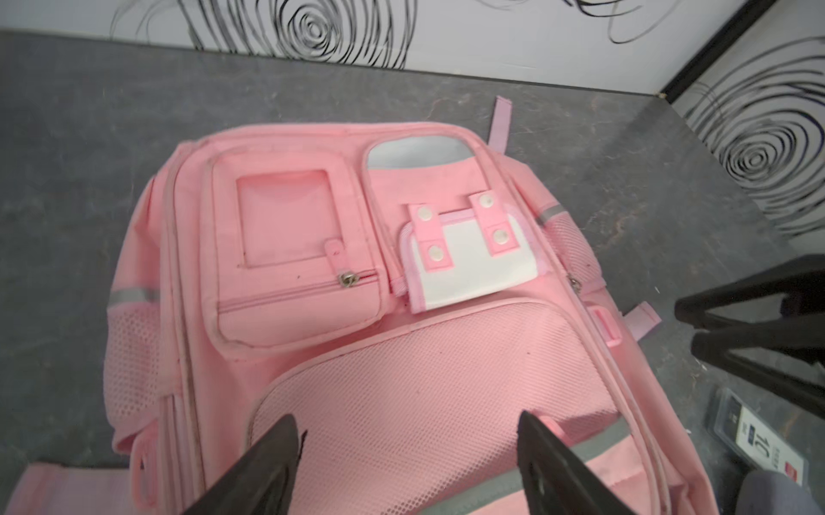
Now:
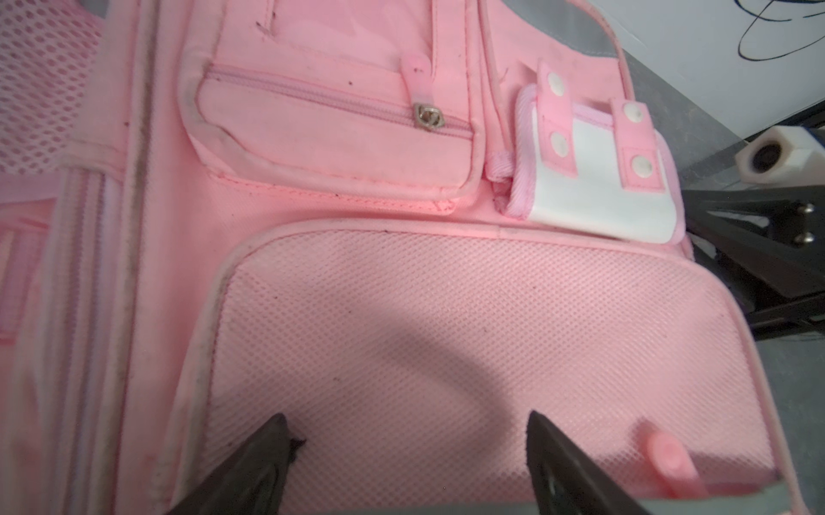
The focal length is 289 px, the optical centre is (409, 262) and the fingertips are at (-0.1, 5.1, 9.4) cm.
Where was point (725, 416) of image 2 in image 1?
[579, 391]
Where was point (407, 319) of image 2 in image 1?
[366, 404]
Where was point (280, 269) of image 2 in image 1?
[280, 403]
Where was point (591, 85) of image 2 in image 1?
[460, 184]
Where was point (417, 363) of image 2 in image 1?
[382, 429]
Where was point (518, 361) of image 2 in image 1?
[441, 404]
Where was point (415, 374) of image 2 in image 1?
[382, 437]
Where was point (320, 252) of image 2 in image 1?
[302, 383]
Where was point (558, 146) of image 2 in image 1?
[435, 255]
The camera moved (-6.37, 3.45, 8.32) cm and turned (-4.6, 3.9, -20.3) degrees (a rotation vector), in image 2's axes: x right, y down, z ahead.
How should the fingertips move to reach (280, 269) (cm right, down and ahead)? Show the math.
In image 1: (280, 403)
Lens distortion: small, but non-square pixels can throw off triangulation
Estimated depth: about 10.5 cm
Right of the camera = (x - centre x) * depth / focal length = (280 - 409) * 10.5 / 289 = -4.7 cm
Down from the camera = (y - centre y) * depth / focal length = (269 - 262) * 10.5 / 289 = 0.3 cm
Offset = (right, down, depth) - fingertips = (-4.7, 0.3, 10.5) - (-0.1, 5.1, 9.4) = (-4.6, -4.8, 1.1) cm
Between the fingers? no
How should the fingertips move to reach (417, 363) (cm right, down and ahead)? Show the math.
In image 1: (382, 429)
Lens distortion: small
Corrected for the turn = (382, 429) rotated by (4.6, -3.9, 20.3) degrees = (313, 380)
Parallax in x = 313 - 417 = -104 px
Pixels from centre = 313 - 409 = -96 px
Depth = (focal length * move right - pixels from centre * move ahead) / parallax = (289 * (-6.37) - (-96) * 8.32) / (-104) = (-1840.93 - (-798.72)) / (-104) = -1042.21 / (-104) = 10.0 cm
Right of the camera: about 0.3 cm
Down from the camera: about 3.3 cm
Offset = (right, down, depth) - fingertips = (0.3, 3.3, 10.0) - (-0.1, 5.1, 9.4) = (0.4, -1.8, 0.6) cm
Between the fingers? maybe
